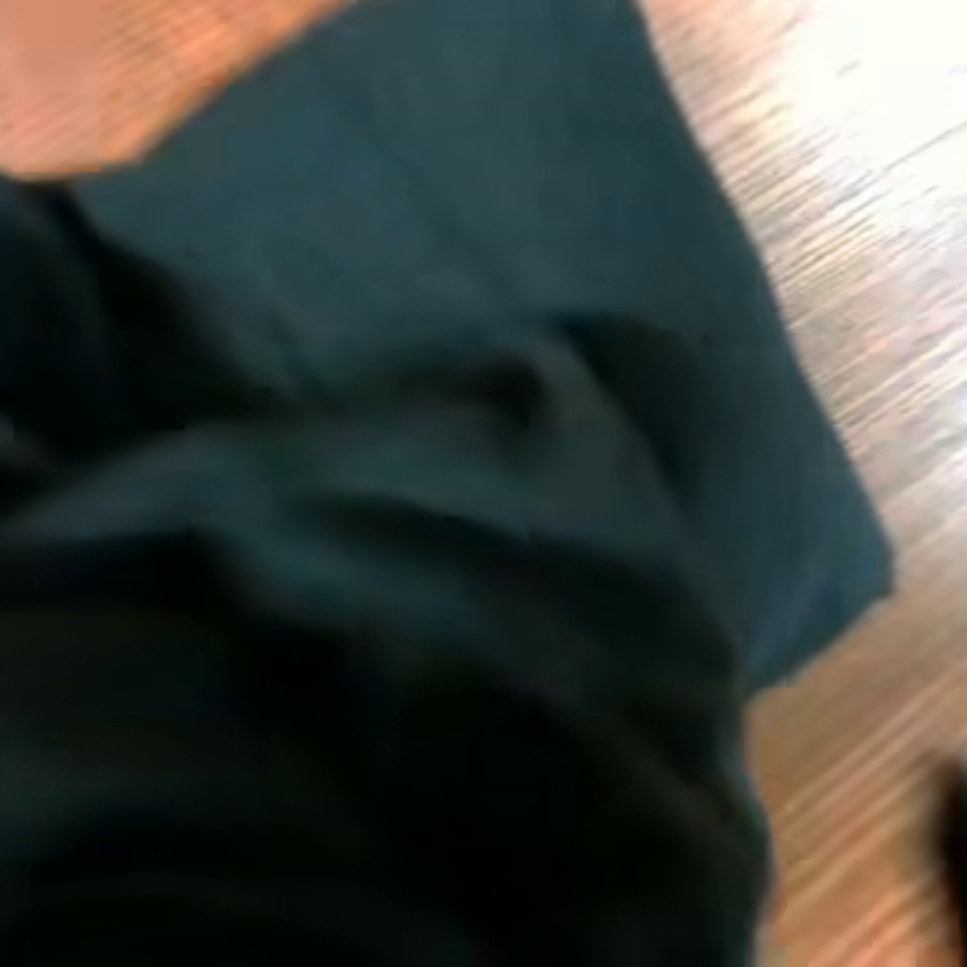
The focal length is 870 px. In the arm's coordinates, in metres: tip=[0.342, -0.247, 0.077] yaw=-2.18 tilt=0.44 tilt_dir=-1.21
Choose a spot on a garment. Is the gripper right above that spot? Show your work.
Garment: at (312, 511)
Spot straight below the gripper: (558, 706)
Error right in the image ≈ -0.034 m
Error up in the image ≈ 0.025 m
Image right, in the arm's axes = (cos(yaw), sin(yaw)) = (cos(-2.18), sin(-2.18)) = (-0.572, -0.820)
Image up, in the arm's axes = (-sin(yaw), cos(yaw)) = (0.820, -0.572)
Move = error right × image right + error up × image up = -0.034 × (-0.572, -0.820) + 0.025 × (0.820, -0.572) = (0.040, 0.014) m
Goal = tip + move = (0.342, -0.247) + (0.040, 0.014) = (0.382, -0.233) m
Length of the move = √(0.040² + 0.014²) = 0.042 m
Lined up (within 0.02 m)? 0.042 ≥ 0.02, so no
